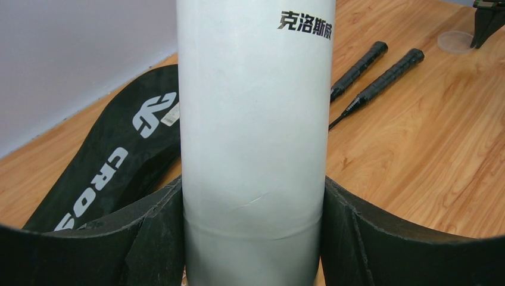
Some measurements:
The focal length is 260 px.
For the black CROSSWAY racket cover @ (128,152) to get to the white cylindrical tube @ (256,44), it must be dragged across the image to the right.
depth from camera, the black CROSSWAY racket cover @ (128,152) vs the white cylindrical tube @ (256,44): farther
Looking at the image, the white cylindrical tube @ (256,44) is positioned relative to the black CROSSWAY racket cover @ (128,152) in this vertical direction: up.
